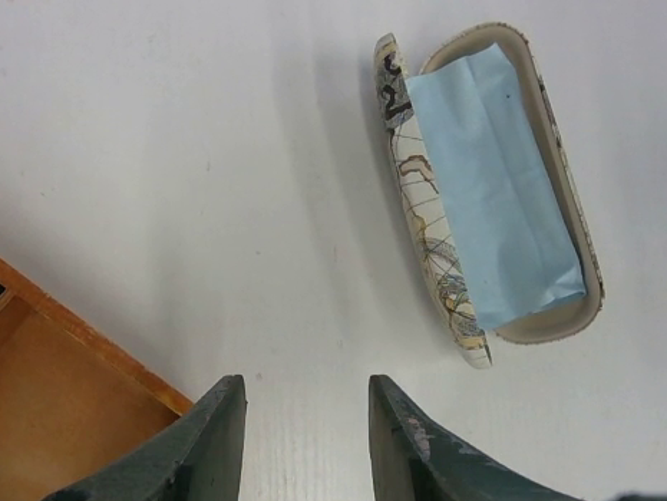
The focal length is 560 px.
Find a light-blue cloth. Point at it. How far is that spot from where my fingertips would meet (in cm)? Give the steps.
Where the fingertips would meet: pixel (303, 387), depth ~ 14.9 cm
Light-blue cloth: pixel (515, 251), depth ~ 28.2 cm
Ahead = object depth - fingertip depth = 28.2 - 14.9 = 13.3 cm
Right of the fingertips ~ 10.5 cm
Down from the fingertips ~ -5.1 cm
Distance = sqrt(ahead**2 + right**2 + down**2) = sqrt(13.3**2 + 10.5**2 + (-5.1)**2) = 17.7 cm
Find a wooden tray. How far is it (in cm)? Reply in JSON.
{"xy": [35, 402], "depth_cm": 22.8}
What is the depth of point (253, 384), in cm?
25.8
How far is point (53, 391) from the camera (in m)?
0.230
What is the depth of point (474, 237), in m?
0.290
